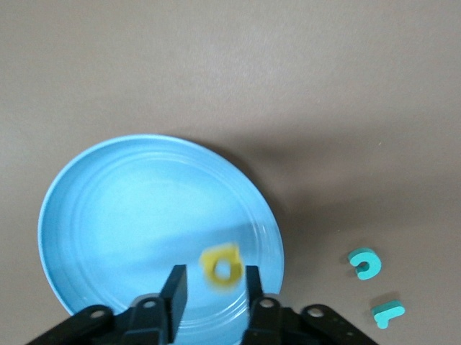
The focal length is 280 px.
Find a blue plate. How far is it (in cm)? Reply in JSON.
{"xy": [137, 206], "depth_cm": 23.2}
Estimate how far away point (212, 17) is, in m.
0.197
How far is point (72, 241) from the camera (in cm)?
23.8
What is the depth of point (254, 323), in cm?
10.0
